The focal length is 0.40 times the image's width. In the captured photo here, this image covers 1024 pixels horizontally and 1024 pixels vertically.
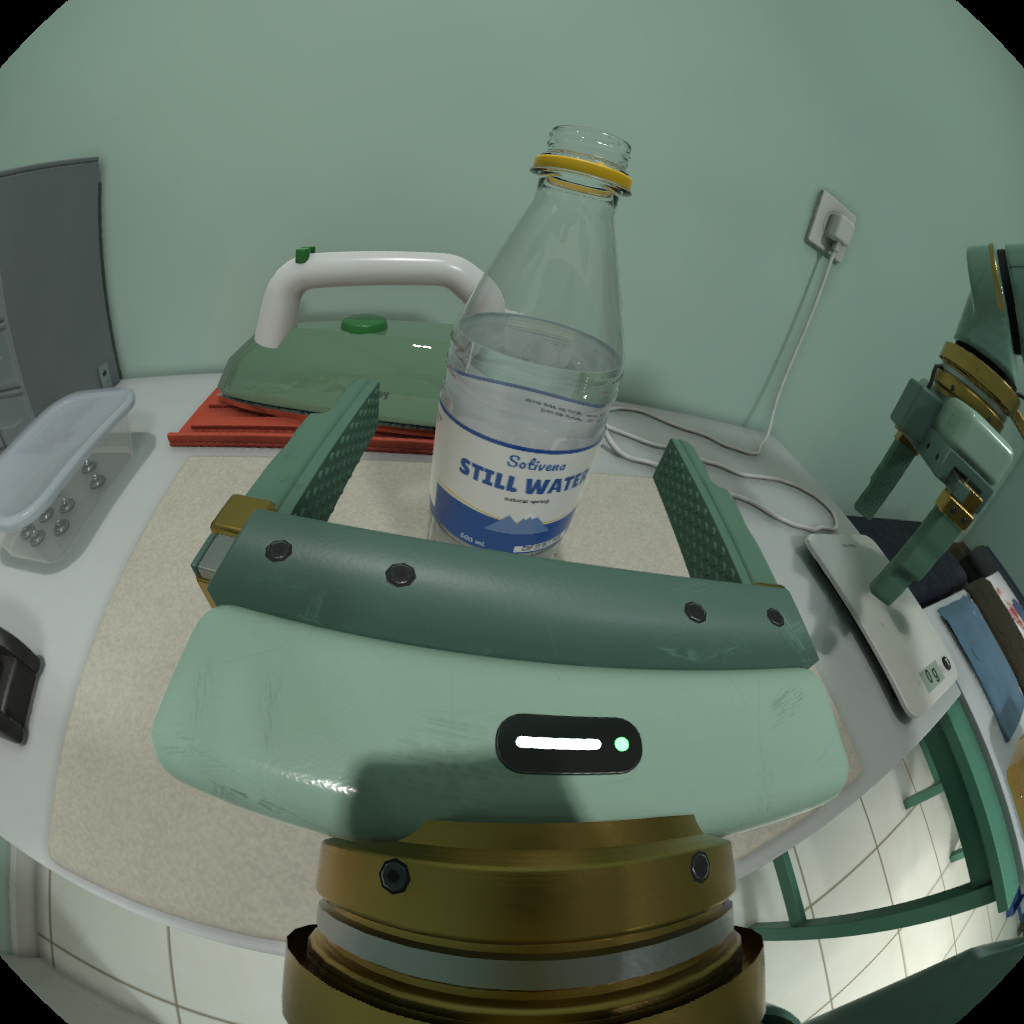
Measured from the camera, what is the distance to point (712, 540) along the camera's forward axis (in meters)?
0.112

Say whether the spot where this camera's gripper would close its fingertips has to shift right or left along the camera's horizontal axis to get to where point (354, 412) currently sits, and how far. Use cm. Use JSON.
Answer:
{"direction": "left", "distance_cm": 5.4}

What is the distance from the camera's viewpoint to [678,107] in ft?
0.834

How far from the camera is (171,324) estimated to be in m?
0.329

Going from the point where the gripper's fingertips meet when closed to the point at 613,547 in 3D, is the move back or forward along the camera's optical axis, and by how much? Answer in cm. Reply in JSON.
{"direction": "forward", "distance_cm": 12.1}

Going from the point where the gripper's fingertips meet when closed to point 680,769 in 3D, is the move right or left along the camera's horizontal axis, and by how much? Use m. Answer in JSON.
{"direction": "right", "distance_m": 0.017}

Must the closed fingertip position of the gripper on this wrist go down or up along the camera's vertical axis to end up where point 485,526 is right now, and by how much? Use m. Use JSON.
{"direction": "down", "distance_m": 0.036}

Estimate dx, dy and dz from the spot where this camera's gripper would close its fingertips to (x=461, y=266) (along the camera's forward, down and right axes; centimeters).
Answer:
(13.2, -16.3, -4.5)

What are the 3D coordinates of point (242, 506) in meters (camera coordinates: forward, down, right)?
(0.074, -0.001, -0.058)

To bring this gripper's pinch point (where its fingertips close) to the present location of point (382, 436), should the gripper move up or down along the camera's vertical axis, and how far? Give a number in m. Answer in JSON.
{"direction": "up", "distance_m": 0.034}

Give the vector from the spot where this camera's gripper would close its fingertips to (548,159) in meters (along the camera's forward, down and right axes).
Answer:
(-0.063, -0.070, 0.005)

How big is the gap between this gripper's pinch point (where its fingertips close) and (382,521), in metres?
0.134

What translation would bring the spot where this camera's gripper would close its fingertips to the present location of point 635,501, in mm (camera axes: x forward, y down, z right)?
(167, 23, 93)

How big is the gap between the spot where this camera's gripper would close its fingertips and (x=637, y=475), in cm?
25.6

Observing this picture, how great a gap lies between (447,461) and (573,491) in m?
0.048

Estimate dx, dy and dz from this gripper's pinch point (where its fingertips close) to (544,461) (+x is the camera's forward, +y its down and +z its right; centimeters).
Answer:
(-1.7, 1.5, 0.5)

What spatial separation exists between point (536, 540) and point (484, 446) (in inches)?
1.84

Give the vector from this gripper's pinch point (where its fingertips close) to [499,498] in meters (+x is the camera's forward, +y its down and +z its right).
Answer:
(-0.007, 0.026, -0.010)

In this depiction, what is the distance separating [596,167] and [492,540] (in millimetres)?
132

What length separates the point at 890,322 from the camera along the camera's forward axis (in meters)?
0.444
